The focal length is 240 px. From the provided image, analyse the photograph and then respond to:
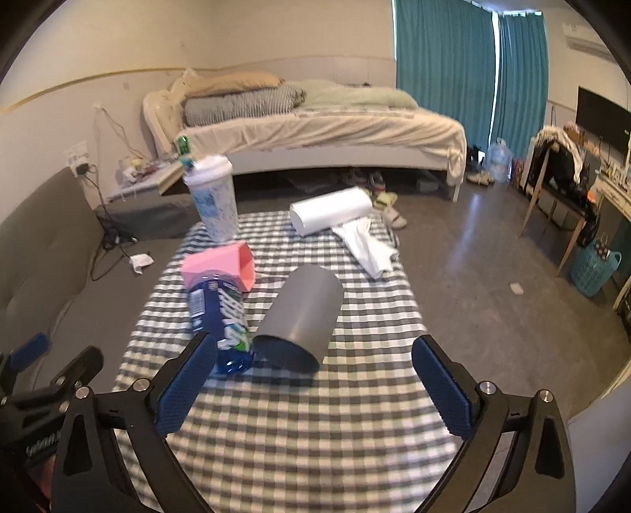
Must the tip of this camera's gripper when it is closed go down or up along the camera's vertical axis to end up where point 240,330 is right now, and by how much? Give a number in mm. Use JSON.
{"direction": "down", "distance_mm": 29}

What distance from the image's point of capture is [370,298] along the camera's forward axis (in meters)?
0.314

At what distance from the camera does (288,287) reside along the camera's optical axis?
0.251 metres

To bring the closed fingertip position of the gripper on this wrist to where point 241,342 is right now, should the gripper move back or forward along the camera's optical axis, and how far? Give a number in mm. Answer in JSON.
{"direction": "forward", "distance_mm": 86}

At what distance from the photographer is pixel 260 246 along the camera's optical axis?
41.5 centimetres

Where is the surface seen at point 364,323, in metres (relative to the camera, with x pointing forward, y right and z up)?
(0.285, 0.060, -0.071)

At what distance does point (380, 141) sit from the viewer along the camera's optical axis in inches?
53.08

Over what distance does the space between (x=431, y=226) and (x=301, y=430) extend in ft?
4.632

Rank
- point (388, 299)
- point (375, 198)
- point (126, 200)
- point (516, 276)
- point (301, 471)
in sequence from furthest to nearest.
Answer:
point (375, 198)
point (516, 276)
point (126, 200)
point (388, 299)
point (301, 471)

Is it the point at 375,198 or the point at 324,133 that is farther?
the point at 375,198

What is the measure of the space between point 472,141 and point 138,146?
3876 millimetres

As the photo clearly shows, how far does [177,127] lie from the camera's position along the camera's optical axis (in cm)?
134.1

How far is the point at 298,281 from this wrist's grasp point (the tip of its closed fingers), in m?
0.128

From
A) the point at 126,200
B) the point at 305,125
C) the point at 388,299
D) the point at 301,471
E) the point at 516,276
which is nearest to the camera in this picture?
the point at 301,471

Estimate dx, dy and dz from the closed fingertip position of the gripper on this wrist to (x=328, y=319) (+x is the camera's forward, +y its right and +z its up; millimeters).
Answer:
(105, 12, -17)

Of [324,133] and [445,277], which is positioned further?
[324,133]

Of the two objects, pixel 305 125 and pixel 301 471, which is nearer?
pixel 301 471

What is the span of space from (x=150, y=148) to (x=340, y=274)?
5.586 feet

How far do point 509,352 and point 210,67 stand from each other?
3445 mm

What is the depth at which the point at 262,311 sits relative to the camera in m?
0.306

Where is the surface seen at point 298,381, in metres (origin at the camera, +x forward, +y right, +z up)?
(0.234, -0.018, -0.122)

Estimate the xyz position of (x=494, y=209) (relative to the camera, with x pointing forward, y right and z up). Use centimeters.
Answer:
(153.2, 144.7, 44.5)

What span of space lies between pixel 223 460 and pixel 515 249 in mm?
1713

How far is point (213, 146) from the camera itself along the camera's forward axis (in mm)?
1350

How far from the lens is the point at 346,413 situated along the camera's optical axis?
0.204 m

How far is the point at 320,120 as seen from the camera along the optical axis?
129.4cm

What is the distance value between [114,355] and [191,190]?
0.501m
